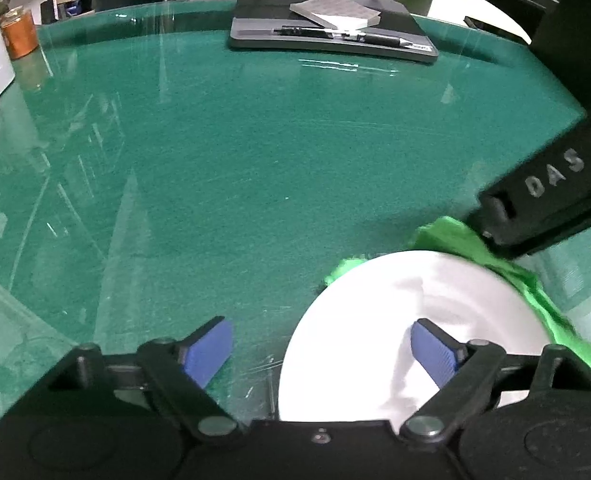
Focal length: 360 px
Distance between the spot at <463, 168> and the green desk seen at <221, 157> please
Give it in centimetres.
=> around 18.5 cm
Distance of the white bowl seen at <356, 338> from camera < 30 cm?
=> yes
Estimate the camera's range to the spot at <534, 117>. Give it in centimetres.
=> around 32.3 cm
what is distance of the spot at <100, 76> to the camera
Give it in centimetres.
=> around 28.7 cm
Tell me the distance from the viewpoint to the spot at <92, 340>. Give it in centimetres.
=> around 16.2 cm
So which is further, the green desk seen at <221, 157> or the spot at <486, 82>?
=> the spot at <486, 82>
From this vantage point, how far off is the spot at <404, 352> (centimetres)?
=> around 15.2 cm
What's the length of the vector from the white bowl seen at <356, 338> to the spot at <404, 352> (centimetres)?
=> around 2.4 cm
